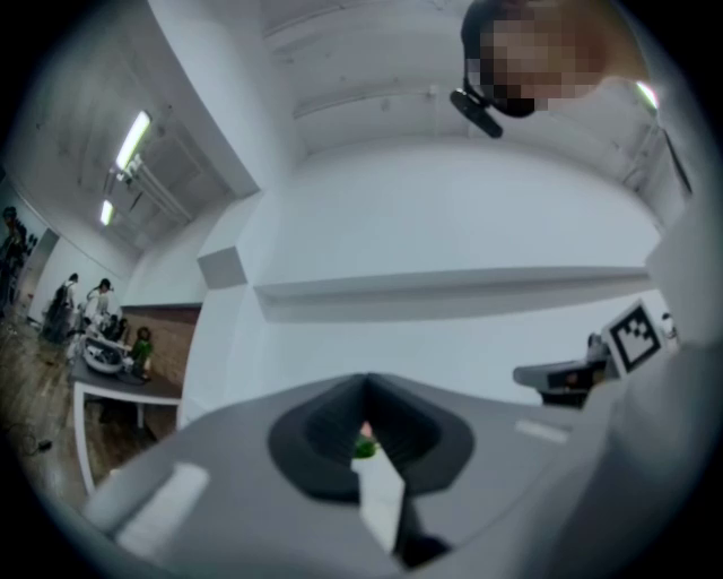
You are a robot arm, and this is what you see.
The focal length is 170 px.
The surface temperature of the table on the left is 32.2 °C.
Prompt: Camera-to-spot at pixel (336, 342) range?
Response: 74.9 cm.

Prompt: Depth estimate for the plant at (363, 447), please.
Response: 39.3 cm.

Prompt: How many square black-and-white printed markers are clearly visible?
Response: One

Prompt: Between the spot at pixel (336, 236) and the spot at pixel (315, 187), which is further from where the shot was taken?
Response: The spot at pixel (315, 187).

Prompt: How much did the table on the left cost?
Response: The photo can't tell me that.

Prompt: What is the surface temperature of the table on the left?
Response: 32.2 °C

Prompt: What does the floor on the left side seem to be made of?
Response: Wood or wood-look planks

